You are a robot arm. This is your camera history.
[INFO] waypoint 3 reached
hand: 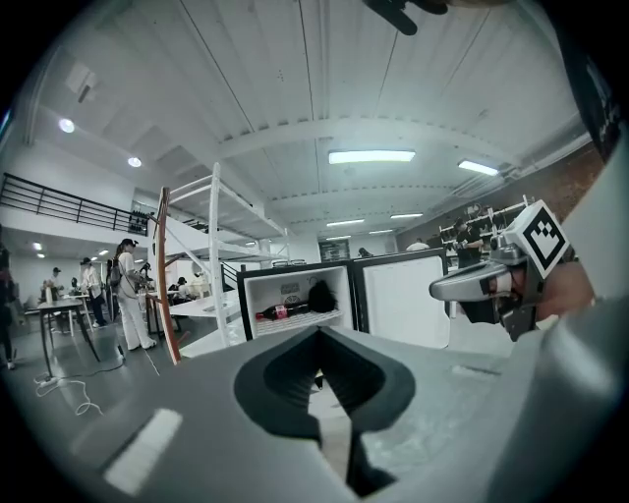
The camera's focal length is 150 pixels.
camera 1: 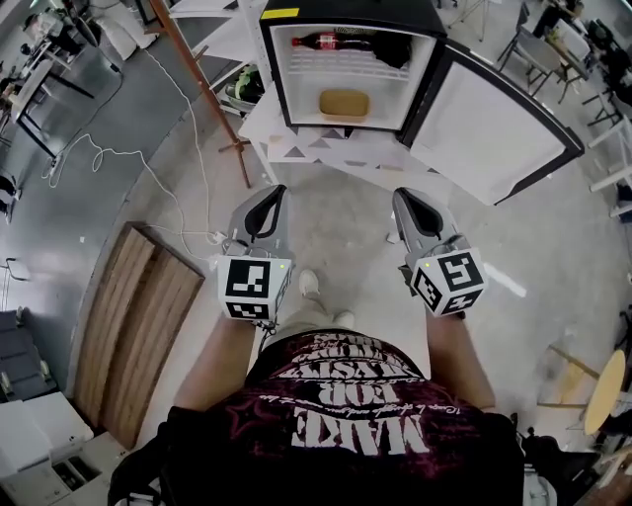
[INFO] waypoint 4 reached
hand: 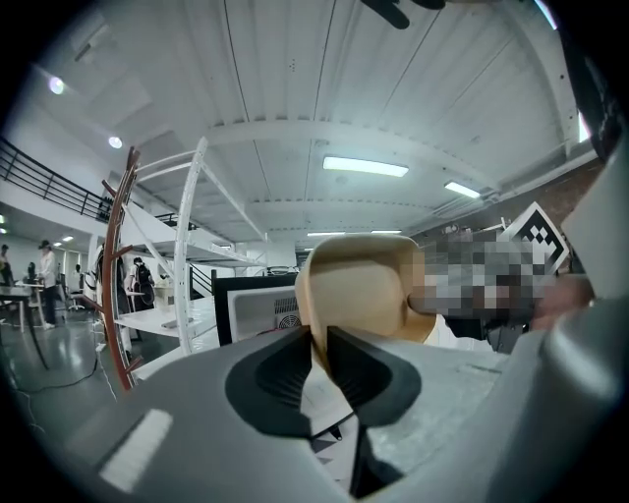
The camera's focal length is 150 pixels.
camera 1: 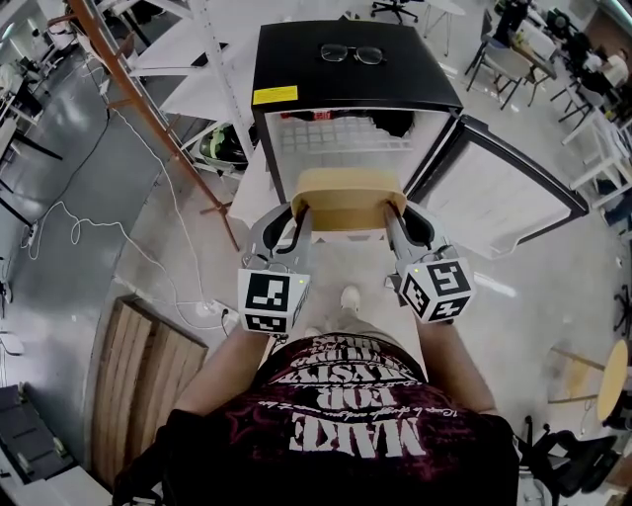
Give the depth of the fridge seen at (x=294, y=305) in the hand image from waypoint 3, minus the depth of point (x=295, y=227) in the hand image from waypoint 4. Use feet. -13.7 ft
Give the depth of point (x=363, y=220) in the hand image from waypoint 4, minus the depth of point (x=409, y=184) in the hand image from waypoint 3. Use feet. 4.9 ft
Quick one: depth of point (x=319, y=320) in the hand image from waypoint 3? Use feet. 1.8 ft
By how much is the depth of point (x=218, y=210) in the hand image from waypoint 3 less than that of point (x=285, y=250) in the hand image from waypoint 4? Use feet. 13.1 ft
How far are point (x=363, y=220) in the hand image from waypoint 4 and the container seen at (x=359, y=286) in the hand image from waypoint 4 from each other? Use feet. 15.4 ft
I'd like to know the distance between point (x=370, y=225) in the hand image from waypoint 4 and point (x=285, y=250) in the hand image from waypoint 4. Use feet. 10.1 ft
